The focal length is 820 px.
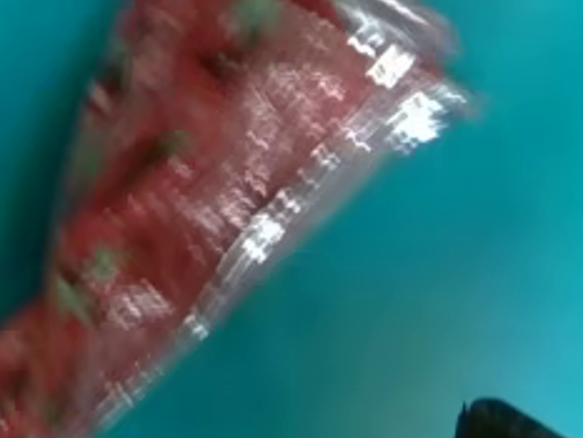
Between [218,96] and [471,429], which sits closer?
[471,429]

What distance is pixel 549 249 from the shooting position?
188mm

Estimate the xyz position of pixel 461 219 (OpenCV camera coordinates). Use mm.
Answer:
(35, -1, 186)

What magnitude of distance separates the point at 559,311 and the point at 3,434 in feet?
0.418

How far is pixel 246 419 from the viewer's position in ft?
0.674

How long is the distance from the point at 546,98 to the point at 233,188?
7.1 centimetres

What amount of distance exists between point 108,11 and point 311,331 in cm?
8.7

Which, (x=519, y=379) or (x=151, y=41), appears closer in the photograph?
(x=151, y=41)

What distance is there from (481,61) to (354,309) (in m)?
0.062

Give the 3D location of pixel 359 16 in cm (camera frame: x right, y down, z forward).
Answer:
(1.1, -3.6, 14.5)

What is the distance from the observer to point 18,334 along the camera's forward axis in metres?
0.177

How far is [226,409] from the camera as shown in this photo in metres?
0.205

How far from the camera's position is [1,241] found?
7.52 inches

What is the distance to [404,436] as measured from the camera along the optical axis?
0.205 metres

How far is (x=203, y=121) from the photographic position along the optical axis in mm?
146

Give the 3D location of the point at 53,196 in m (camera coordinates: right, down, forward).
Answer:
(-0.056, -0.005, 0.187)

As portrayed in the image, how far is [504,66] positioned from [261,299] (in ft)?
0.242

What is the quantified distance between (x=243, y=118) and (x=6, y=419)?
94 millimetres

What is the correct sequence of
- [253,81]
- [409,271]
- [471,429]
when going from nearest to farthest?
[471,429] < [253,81] < [409,271]

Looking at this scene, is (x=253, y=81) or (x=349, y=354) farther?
(x=349, y=354)

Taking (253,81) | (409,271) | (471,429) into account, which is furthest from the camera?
(409,271)

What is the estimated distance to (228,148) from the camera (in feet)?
0.481

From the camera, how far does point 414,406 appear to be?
20.3 centimetres
